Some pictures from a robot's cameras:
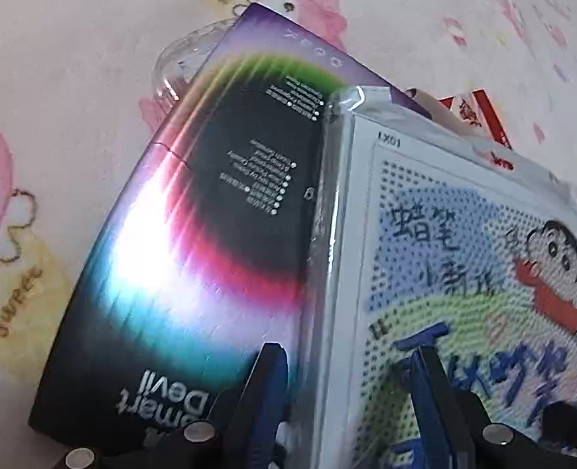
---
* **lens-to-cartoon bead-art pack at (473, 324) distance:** 0.13 metres
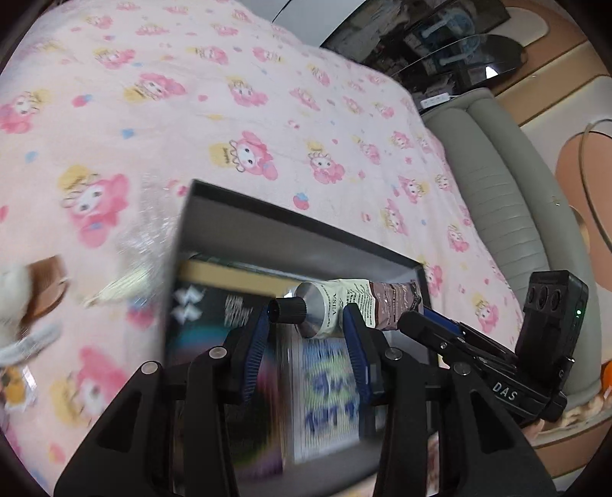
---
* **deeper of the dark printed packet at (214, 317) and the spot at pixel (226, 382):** the dark printed packet at (214, 317)
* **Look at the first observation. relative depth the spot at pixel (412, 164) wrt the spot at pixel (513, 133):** -0.11 metres
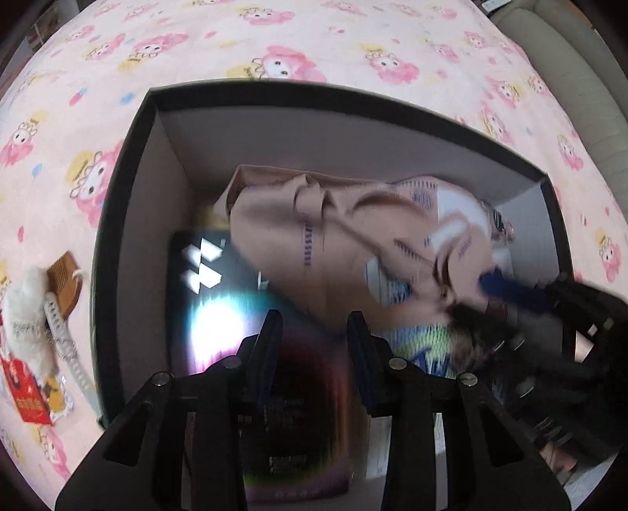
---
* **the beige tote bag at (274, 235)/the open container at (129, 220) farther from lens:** the beige tote bag
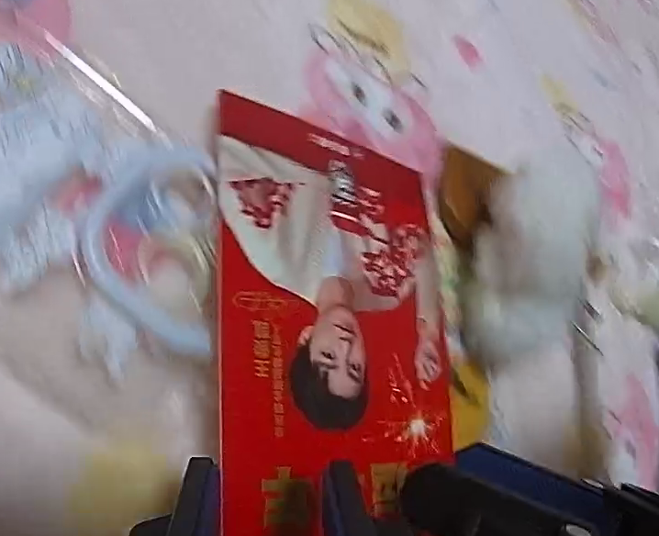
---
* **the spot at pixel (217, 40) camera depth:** 0.16 metres
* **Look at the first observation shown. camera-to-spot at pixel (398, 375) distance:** 0.12 metres
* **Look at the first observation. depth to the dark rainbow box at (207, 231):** 0.12 metres
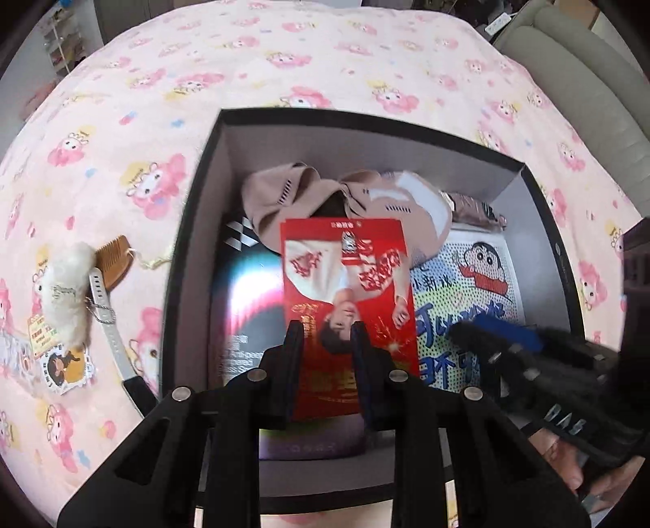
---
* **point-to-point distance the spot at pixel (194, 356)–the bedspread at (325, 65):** 0.46 metres
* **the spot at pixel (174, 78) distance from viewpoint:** 0.29 metres
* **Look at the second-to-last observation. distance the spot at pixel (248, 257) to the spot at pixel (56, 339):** 0.05 metres
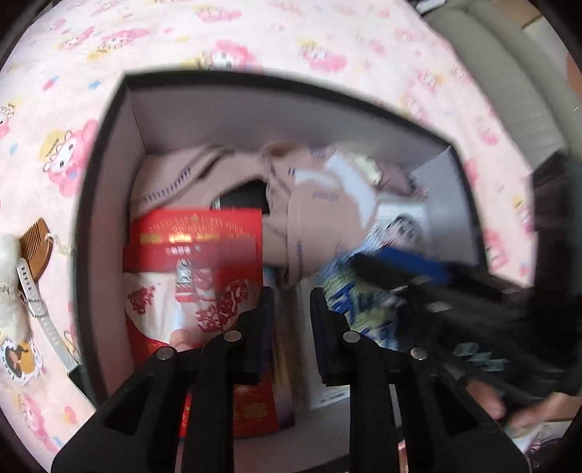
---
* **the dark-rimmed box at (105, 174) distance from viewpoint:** 0.09 metres
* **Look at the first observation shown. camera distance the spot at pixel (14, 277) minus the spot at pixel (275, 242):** -0.03 metres
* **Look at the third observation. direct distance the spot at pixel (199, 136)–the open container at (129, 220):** 0.06 metres
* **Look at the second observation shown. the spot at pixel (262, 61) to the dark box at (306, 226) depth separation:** 0.23 metres
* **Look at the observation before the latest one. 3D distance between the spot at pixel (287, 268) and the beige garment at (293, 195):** 0.06 metres
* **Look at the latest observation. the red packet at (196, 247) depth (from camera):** 0.12 metres
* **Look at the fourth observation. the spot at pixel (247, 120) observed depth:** 0.15 metres
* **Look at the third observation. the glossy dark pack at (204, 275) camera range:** 0.12 metres
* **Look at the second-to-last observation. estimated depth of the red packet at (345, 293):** 0.16 metres
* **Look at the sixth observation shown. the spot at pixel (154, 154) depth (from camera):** 0.14 metres
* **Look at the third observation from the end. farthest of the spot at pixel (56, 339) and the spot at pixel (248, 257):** the spot at pixel (248, 257)
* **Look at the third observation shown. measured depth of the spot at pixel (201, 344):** 0.11 metres
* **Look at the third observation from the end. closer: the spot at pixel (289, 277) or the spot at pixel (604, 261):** the spot at pixel (289, 277)
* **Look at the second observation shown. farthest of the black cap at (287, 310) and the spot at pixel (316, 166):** the spot at pixel (316, 166)
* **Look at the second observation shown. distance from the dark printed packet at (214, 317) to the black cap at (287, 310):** 0.09 metres
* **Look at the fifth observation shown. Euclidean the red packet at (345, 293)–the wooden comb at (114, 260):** 0.22 metres
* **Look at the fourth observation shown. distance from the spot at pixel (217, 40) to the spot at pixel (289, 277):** 0.08 metres
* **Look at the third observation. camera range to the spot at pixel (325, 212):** 0.14 metres
